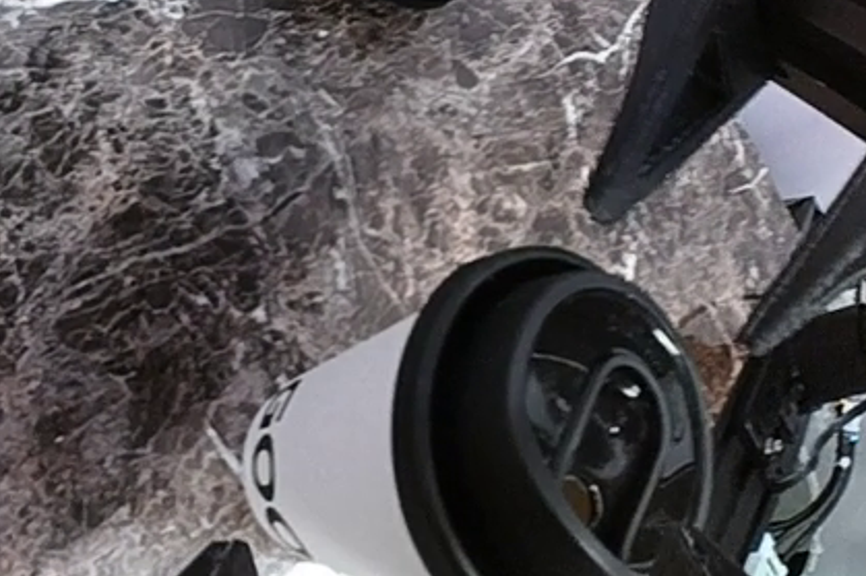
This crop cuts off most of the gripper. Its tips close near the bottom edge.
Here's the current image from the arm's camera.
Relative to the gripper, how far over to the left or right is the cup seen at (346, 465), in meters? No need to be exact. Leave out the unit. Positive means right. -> -0.02
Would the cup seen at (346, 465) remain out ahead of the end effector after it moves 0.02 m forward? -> Yes
